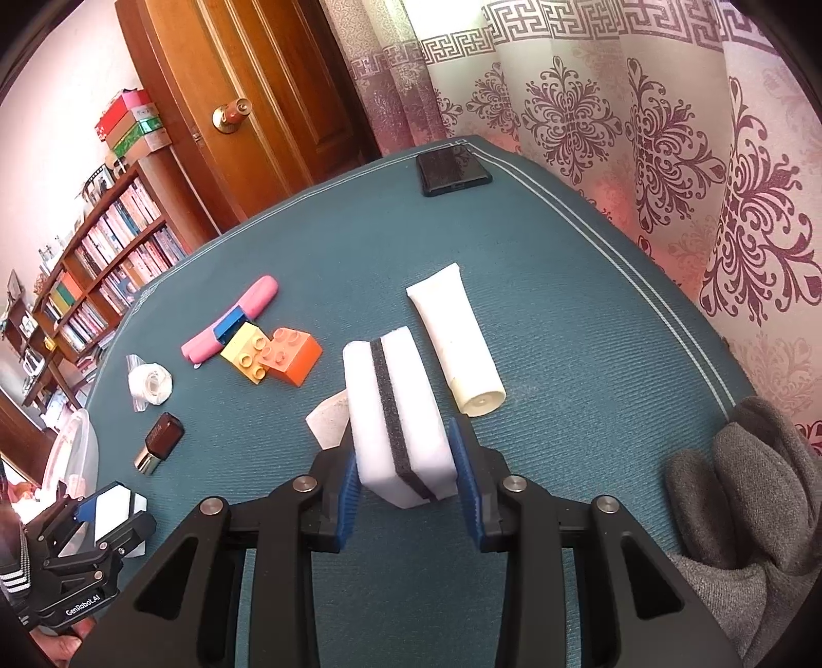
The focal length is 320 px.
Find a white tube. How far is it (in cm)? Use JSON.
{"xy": [455, 339], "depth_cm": 15.5}
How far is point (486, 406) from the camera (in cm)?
14.2
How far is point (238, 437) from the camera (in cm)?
18.6
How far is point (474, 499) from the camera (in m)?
0.075
